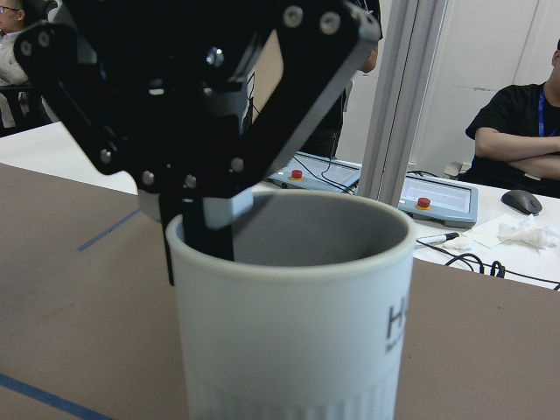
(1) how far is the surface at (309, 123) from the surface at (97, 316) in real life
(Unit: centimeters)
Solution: 43.9
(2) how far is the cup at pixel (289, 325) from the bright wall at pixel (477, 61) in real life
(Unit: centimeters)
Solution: 243.4
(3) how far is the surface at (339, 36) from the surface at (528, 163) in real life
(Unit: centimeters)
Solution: 162.5
